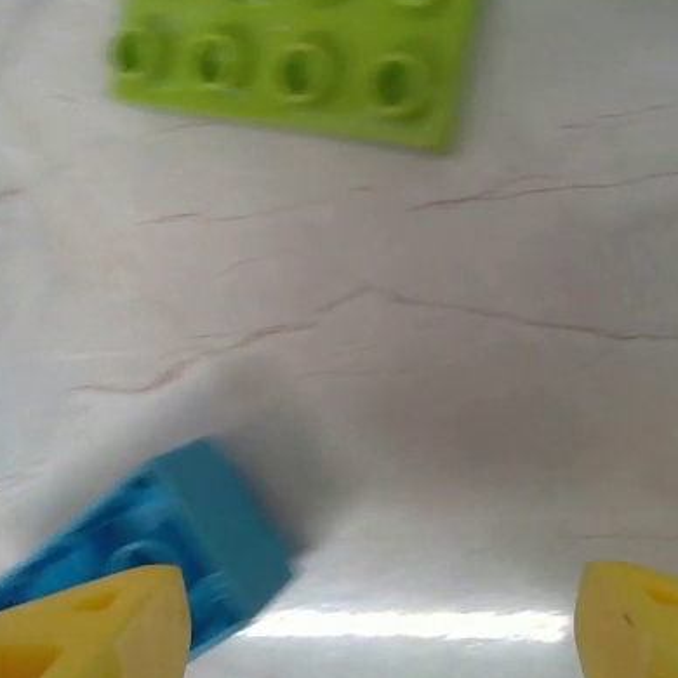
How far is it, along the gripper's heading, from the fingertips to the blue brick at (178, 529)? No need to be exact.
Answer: 0.02 meters
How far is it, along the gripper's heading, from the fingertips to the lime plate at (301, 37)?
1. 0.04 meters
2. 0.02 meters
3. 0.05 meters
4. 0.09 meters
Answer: 3.
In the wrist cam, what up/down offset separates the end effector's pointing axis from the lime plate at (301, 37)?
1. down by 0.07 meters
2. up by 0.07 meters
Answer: 2.
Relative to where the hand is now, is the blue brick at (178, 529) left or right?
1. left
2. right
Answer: 1.
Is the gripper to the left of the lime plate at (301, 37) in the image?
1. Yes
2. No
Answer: 2.
